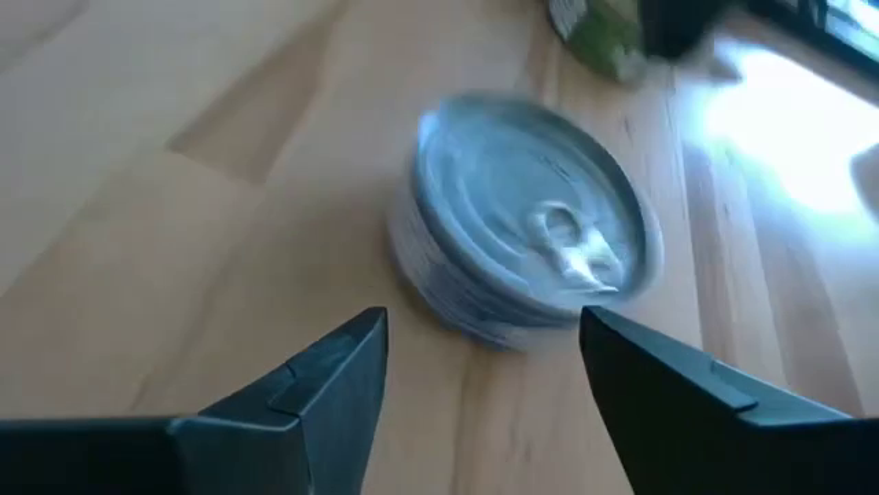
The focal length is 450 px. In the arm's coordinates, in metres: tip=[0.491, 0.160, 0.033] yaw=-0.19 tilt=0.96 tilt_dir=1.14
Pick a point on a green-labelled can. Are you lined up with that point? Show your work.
Green-labelled can: at (596, 25)
Going straight down, the gripper lands at: (443, 369)
Gap right in the image: about 0.076 m
Gap up in the image: about 0.187 m
Image right, in the arm's axes = (cos(yaw), sin(yaw)) = (cos(-0.19), sin(-0.19)) = (0.982, -0.189)
Image up, in the arm's axes = (-sin(yaw), cos(yaw)) = (0.189, 0.982)
Move = gap right * image right + gap up * image up = 0.076 * (0.982, -0.189) + 0.187 * (0.189, 0.982) = (0.110, 0.169) m
New position = tip + move = (0.491, 0.160) + (0.110, 0.169) = (0.601, 0.329) m
Distance to move = sqrt(0.110^2 + 0.169^2) = 0.202 m
Lined up (within 0.02 m)? 0.202 >= 0.02, so no
